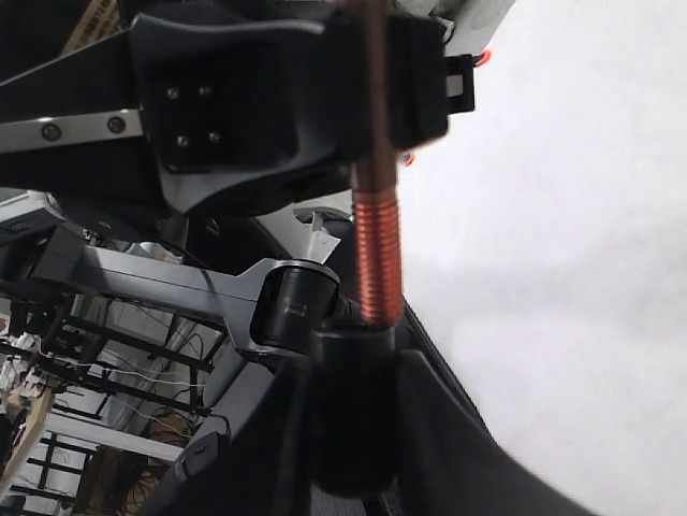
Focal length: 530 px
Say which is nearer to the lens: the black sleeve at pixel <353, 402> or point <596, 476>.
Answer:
The black sleeve at pixel <353, 402>.
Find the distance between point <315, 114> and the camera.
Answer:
11.3 cm.
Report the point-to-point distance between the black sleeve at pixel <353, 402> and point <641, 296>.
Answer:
34.7 cm.
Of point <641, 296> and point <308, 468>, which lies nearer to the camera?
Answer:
Point <308, 468>.
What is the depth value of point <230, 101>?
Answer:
13.1 cm.
